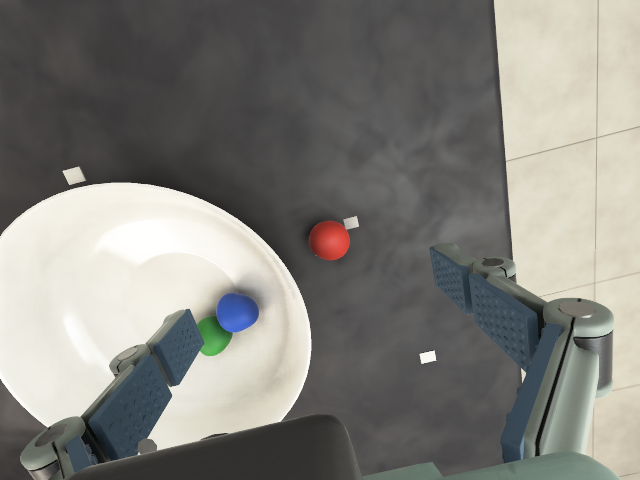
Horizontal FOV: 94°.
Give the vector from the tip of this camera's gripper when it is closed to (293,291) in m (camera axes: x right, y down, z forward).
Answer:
(-0.011, -0.003, 0.002)

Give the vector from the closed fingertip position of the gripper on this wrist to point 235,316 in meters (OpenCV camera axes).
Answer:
(-0.052, 0.018, 0.026)

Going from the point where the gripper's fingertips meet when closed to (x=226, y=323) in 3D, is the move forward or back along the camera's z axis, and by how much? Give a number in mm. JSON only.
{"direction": "forward", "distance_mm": 25}

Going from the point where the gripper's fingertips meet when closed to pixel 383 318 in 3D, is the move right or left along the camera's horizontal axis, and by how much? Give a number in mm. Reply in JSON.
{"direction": "right", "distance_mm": 55}

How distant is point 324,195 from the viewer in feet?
0.68

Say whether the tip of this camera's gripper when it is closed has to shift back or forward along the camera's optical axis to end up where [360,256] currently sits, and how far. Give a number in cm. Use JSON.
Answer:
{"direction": "forward", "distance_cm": 5.2}

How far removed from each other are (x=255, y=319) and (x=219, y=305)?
26mm

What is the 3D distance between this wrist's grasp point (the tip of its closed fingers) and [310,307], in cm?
6.7

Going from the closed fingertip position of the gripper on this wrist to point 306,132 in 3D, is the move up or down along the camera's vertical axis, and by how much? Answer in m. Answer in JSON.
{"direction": "up", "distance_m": 0.104}

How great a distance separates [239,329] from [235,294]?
2.4cm

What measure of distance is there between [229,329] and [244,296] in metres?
0.02

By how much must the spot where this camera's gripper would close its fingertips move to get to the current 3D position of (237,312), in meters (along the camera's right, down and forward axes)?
(-0.050, 0.015, 0.026)

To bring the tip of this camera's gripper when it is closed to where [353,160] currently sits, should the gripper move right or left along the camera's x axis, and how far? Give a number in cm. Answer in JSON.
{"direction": "right", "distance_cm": 2.7}

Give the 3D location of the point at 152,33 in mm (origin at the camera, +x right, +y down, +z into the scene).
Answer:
(-101, -124, 178)

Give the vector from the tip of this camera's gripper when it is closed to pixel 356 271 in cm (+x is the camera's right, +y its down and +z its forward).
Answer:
(3.2, -0.8, 5.6)

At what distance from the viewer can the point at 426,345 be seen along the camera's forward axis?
24.5 cm

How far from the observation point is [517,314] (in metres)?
0.10

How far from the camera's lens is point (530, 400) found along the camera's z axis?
66 mm

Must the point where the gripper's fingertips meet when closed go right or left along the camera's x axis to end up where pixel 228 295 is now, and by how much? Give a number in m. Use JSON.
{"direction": "left", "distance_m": 0.059}

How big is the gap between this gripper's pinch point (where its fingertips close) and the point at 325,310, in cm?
6.9
